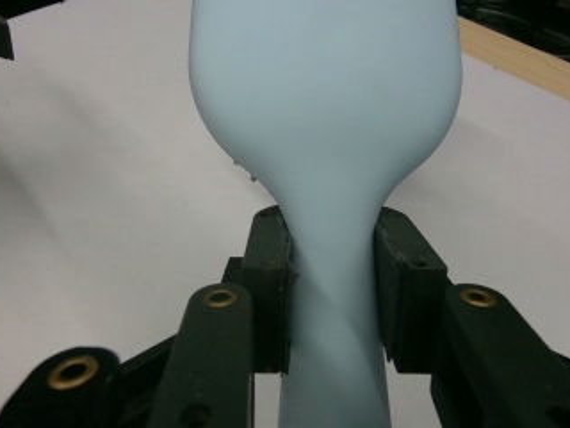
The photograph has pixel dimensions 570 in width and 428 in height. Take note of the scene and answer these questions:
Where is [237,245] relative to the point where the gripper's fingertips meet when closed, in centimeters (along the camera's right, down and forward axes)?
(-4.1, 1.3, 13.5)

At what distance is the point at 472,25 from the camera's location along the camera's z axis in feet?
1.425

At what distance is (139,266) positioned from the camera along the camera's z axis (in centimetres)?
24.0

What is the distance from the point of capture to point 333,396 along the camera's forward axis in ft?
0.252

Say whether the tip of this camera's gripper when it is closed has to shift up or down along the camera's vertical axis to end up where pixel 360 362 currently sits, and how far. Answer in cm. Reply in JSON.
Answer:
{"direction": "down", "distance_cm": 2.4}

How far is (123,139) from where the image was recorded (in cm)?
30.8

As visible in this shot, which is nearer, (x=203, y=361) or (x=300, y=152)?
(x=203, y=361)

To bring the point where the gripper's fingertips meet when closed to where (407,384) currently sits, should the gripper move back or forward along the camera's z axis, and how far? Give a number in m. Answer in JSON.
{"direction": "forward", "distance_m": 0.083}

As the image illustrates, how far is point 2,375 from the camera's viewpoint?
205 mm

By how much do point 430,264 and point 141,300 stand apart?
0.641ft

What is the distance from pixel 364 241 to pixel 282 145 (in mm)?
26

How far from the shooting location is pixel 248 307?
2.50 inches

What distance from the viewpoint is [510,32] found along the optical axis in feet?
4.956

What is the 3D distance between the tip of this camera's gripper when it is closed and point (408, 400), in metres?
0.127

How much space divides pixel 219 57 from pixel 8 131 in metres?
0.321

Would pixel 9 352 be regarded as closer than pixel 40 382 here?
No

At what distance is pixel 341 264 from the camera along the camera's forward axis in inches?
3.12

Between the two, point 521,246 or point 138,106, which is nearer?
point 521,246

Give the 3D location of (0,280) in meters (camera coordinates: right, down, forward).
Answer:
(-0.172, 0.040, 0.237)

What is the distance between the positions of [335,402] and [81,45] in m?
0.430

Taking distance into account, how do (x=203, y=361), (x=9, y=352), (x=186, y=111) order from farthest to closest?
1. (x=186, y=111)
2. (x=9, y=352)
3. (x=203, y=361)

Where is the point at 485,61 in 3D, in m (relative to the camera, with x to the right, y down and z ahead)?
(0.207, -0.158, 0.393)

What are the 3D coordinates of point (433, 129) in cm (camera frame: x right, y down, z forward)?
(3.2, -1.8, 8.1)

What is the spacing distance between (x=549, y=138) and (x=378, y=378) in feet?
0.982

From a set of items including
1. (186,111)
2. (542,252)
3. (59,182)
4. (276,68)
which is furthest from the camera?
(186,111)

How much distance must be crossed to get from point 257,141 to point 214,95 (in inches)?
0.50

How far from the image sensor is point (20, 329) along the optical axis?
0.219 m
